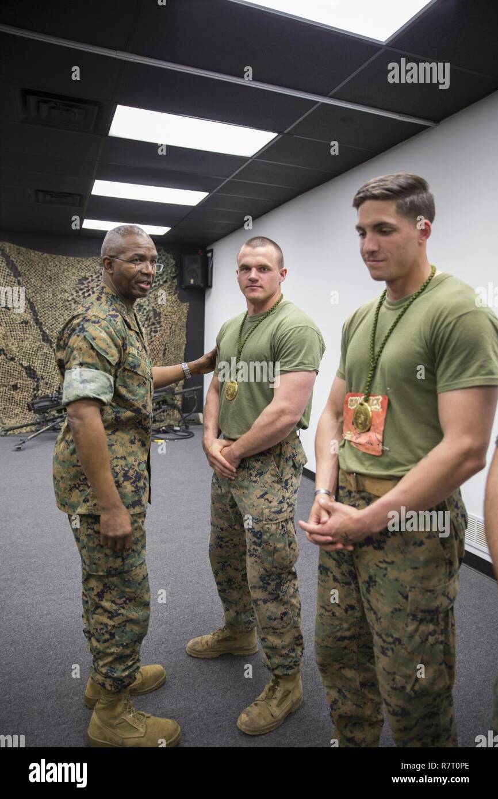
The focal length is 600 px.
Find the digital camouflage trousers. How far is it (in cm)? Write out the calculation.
Location: (391, 628)
Endpoints: (375, 745), (394, 481)
Apparent size = sqrt((394 - 375)**2 + (745 - 481)**2) = 265 px
Physical size ~ 63.5 cm
Depth = focal length * physical size / apparent size = 600 * 63.5 / 265 = 143.8 cm
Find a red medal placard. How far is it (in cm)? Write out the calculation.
Location: (376, 426)
Endpoints: (362, 394), (368, 454)
Apparent size = sqrt((368 - 362)**2 + (454 - 394)**2) = 60 px
Physical size ~ 14.9 cm
Depth = focal length * physical size / apparent size = 600 * 14.9 / 60 = 149.0 cm
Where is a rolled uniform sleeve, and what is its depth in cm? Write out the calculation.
Location: (89, 361)
Endpoints: (86, 399), (94, 319)
Apparent size = sqrt((94 - 86)**2 + (399 - 319)**2) = 80 px
Physical size ~ 22.6 cm
Depth = focal length * physical size / apparent size = 600 * 22.6 / 80 = 169.5 cm
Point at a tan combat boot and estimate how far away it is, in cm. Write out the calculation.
Location: (128, 725)
Endpoints: (92, 716), (179, 737)
Apparent size = sqrt((179 - 92)**2 + (737 - 716)**2) = 89 px
Physical size ~ 28.0 cm
Depth = focal length * physical size / apparent size = 600 * 28.0 / 89 = 188.8 cm
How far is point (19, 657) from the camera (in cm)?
235.3
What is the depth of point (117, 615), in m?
1.833
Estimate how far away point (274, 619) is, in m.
1.980
